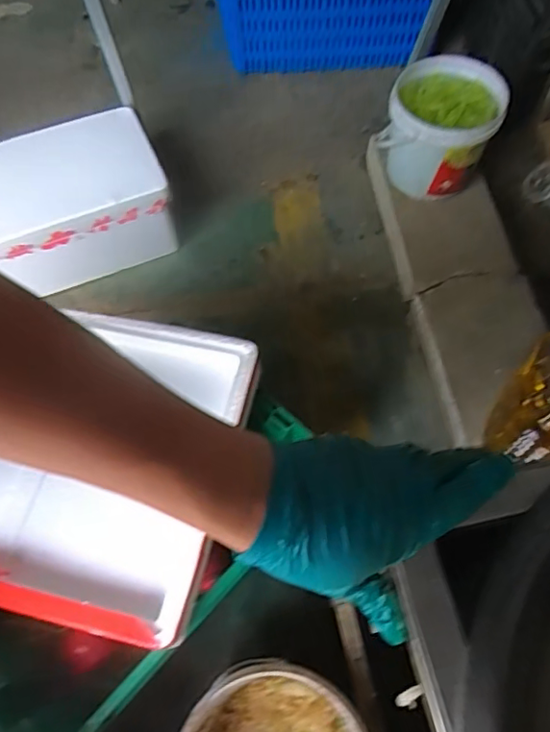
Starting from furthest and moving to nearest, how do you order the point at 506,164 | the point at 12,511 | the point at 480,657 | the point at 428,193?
1. the point at 506,164
2. the point at 428,193
3. the point at 12,511
4. the point at 480,657

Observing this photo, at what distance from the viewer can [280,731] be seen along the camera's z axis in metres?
0.854

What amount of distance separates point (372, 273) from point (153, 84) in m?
0.788

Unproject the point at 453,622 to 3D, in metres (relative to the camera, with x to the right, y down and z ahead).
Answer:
(0.096, 0.138, 0.298)

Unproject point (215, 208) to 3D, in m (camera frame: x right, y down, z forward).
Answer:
(-0.151, -0.402, 1.411)

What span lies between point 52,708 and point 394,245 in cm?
103.3

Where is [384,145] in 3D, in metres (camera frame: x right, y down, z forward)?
(0.227, -0.459, 1.147)

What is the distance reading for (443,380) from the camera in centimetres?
110.1

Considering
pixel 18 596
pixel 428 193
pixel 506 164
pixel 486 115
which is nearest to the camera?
pixel 18 596

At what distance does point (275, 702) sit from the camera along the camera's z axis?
0.872 metres

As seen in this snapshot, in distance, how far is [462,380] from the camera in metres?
1.081

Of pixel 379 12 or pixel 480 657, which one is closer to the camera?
pixel 480 657

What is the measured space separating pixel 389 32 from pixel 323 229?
0.465 metres

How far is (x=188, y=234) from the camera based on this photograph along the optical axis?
140.6 centimetres

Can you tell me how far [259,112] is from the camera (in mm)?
1493

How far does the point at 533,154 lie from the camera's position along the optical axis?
4.064 feet

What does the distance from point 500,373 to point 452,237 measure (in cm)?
30.6

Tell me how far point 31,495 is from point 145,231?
2.220 feet

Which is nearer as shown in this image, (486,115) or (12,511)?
(12,511)

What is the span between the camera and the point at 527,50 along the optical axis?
3.510 ft

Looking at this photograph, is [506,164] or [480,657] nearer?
[480,657]

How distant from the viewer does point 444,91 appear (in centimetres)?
104.3

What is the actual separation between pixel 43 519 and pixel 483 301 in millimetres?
886
